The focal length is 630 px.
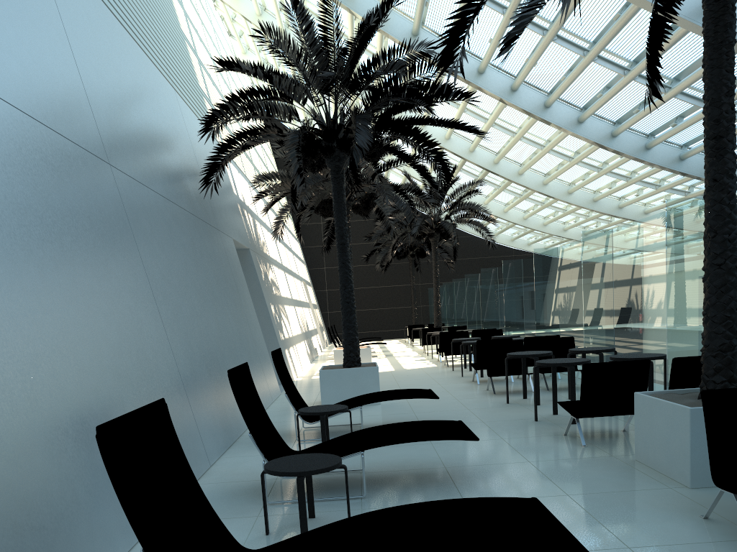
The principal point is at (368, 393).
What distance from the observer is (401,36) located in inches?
627

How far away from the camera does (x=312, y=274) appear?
35.1 m

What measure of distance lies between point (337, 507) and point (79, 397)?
2.09m

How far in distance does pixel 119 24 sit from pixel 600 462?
27.3 feet

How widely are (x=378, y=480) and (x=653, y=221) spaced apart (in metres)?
5.91

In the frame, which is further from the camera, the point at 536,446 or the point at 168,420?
the point at 536,446

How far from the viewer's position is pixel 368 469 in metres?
6.22

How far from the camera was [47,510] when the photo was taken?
11.6ft

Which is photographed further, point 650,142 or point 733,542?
point 650,142

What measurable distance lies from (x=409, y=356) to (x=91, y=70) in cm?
1525

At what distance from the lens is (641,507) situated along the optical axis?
15.0ft

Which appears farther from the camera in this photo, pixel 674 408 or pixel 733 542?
pixel 674 408

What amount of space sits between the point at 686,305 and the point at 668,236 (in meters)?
0.86

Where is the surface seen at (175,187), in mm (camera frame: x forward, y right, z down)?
(8969, -2752, -2929)

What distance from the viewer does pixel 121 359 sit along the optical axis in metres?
5.22

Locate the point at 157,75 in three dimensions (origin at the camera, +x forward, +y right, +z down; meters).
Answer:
(9.99, -3.35, -5.05)

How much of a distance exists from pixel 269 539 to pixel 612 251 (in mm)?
8235

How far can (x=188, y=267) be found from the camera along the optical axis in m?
8.33

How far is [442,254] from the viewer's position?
31557mm

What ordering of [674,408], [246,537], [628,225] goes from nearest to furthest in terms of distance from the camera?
[246,537] → [674,408] → [628,225]

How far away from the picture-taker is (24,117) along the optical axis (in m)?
4.73

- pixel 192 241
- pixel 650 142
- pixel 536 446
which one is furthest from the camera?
pixel 650 142

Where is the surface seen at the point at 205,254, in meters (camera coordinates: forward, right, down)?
(9.62, -2.50, -2.12)
